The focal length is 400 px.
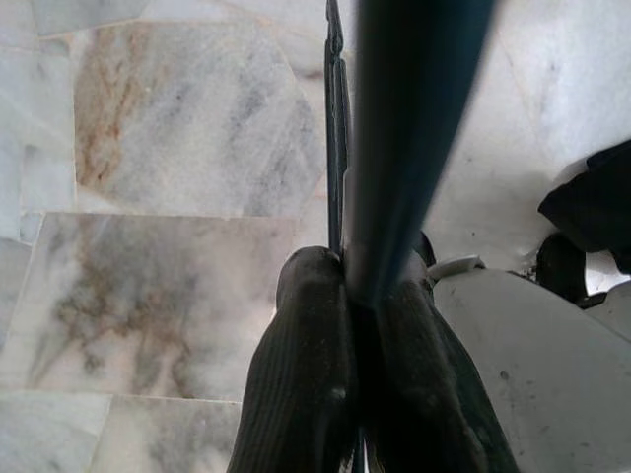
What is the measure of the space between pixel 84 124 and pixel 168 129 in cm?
15.0

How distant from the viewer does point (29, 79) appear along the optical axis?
0.693 metres

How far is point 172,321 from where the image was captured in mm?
707

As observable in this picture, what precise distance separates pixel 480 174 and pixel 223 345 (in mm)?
527

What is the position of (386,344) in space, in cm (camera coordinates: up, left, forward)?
(-1.7, -1.1, 6.2)

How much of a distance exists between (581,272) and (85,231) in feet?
2.700

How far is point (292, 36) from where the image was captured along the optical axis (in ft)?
2.108

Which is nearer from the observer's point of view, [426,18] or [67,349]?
[426,18]

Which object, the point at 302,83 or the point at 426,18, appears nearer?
the point at 426,18

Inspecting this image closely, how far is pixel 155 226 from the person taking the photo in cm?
69.8

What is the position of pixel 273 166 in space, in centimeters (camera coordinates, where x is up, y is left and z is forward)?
(11.5, 7.2, 67.1)

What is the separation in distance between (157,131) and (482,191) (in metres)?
0.558

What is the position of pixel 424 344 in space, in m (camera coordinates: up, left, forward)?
(-0.017, -0.016, 0.061)

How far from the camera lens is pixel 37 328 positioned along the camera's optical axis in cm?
72.5

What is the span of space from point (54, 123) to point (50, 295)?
0.304 meters

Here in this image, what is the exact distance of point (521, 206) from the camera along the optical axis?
657mm

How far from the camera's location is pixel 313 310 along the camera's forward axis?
2.52 inches

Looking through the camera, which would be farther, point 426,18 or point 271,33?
point 271,33

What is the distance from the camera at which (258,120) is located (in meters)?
0.668

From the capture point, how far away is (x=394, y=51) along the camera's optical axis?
0.188 ft

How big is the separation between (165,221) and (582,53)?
723mm
